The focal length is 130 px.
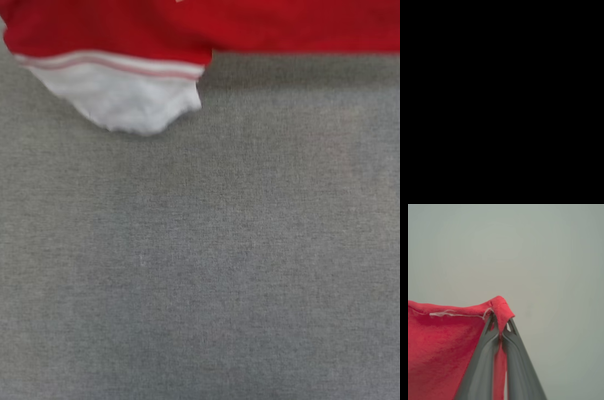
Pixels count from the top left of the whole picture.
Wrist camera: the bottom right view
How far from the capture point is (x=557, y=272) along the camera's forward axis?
0.413 metres

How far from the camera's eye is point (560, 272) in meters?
0.411

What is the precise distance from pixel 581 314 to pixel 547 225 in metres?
0.283

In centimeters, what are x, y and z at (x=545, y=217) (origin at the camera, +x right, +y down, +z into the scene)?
(11.5, -24.9, 39.7)

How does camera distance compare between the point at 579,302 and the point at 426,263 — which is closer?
the point at 579,302

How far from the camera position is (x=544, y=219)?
0.398 metres

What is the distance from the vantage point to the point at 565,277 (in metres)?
0.411

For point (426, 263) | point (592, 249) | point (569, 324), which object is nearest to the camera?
point (592, 249)

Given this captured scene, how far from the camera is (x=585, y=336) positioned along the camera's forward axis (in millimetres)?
434

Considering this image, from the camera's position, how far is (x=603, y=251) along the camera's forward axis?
1.262 feet

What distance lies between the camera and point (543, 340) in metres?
0.465

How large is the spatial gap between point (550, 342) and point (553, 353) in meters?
0.043

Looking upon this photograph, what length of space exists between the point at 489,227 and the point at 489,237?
3.1 cm

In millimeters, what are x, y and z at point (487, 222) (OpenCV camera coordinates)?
(-59, -259, 429)

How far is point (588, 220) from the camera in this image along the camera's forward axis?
381mm

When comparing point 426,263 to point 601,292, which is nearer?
point 601,292

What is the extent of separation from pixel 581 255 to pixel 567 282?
8.4 cm

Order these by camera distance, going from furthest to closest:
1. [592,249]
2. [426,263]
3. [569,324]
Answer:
[426,263] → [569,324] → [592,249]

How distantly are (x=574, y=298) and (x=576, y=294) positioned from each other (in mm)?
14

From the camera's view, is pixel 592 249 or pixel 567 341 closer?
pixel 592 249

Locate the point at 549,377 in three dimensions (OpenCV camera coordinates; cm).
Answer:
(15.4, 27.2, 49.2)

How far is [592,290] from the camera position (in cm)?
40.6

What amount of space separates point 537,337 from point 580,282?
0.218m
